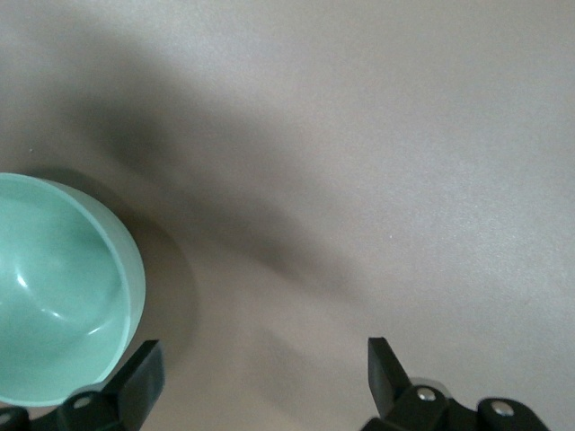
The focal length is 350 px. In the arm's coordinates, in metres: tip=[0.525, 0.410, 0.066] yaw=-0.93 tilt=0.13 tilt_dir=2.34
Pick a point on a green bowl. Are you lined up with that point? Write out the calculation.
Green bowl: at (73, 285)
Going straight down, the gripper lands at: (285, 294)
Gap right in the image ~ -0.146 m
Gap up in the image ~ 0.005 m
Image right, in the arm's axes = (cos(yaw), sin(yaw)) = (cos(-0.93), sin(-0.93)) = (0.598, -0.802)
Image up, in the arm's axes = (-sin(yaw), cos(yaw)) = (0.802, 0.598)
Move = gap right * image right + gap up * image up = -0.146 * (0.598, -0.802) + 0.005 * (0.802, 0.598) = (-0.083, 0.120) m
Goal = tip + move = (0.525, 0.410) + (-0.083, 0.120) = (0.442, 0.530) m
Distance to move = sqrt((-0.083)**2 + 0.120**2) = 0.146 m
Lined up (within 0.02 m)? 0.146 >= 0.02, so no
